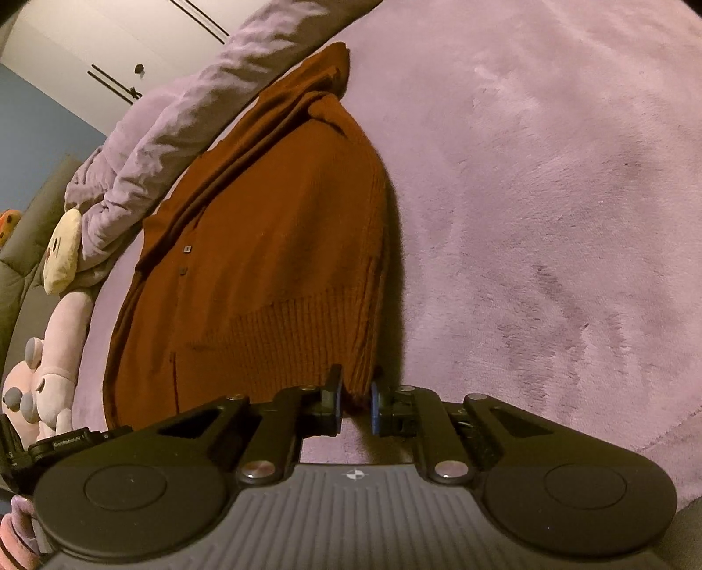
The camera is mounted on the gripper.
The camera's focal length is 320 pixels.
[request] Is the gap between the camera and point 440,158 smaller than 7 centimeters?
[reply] No
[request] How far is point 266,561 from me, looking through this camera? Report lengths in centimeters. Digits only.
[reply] 3.4
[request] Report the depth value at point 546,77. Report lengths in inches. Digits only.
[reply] 5.3
